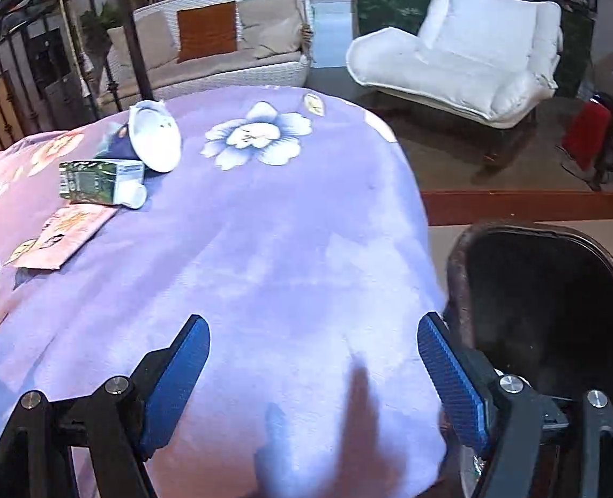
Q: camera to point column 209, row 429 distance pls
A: 151 mm
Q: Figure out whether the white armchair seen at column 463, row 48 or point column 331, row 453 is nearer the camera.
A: point column 331, row 453
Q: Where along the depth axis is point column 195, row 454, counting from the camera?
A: 141 mm
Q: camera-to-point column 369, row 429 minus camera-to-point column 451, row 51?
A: -1201 mm
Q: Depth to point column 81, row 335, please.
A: 195 mm
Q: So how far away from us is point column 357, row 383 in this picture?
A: 164 mm
